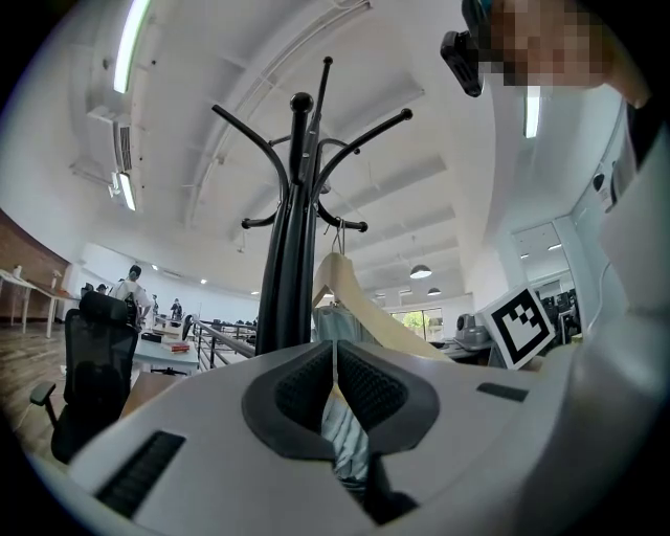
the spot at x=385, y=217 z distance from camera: 138.0 in.
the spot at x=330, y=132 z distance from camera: 74.9 in.
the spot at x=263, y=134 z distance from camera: 69.3 in.
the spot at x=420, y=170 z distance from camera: 95.3 in.
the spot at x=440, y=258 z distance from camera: 178.5 in.
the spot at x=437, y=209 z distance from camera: 123.2 in.
